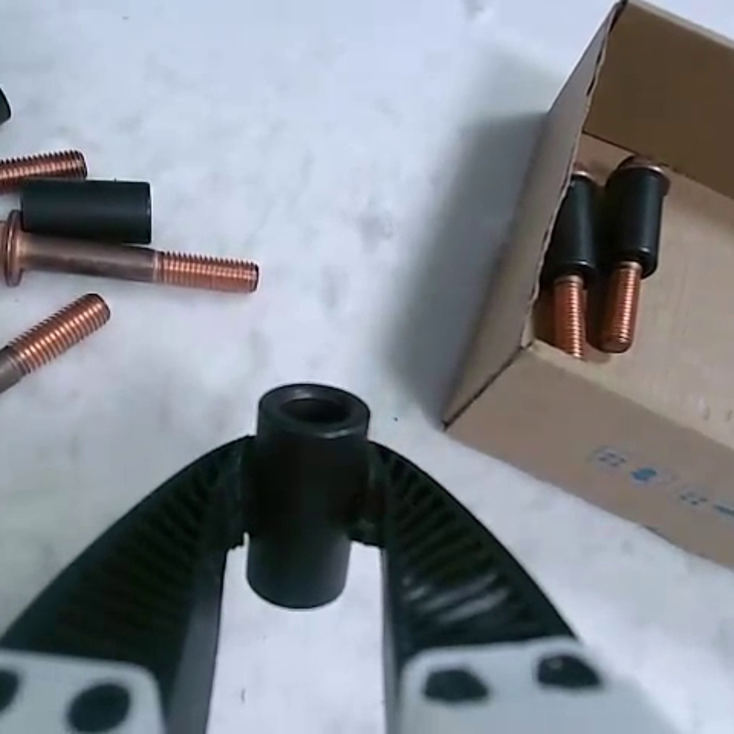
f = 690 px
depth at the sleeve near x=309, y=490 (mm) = 118
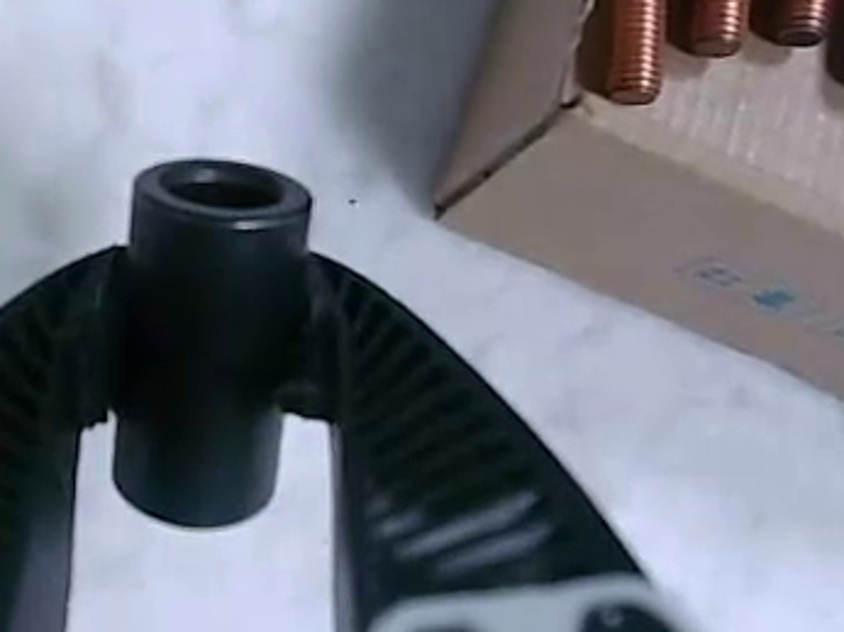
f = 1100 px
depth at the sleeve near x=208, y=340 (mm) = 118
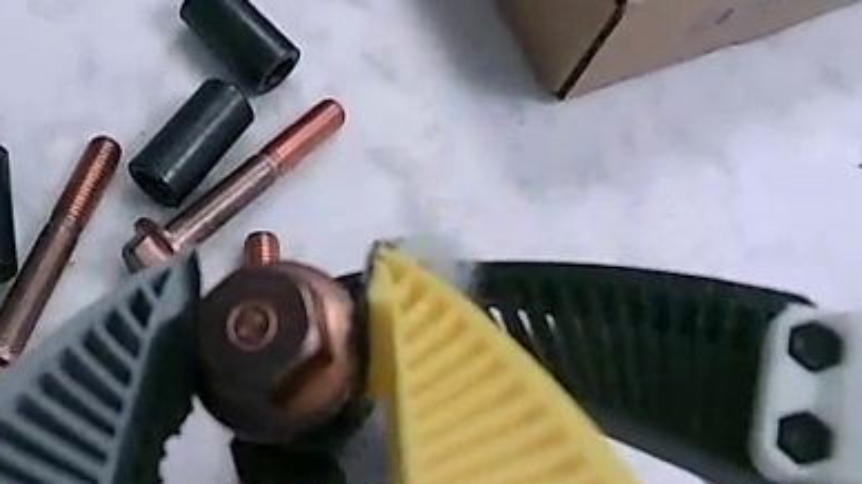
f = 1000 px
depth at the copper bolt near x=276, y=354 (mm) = 117
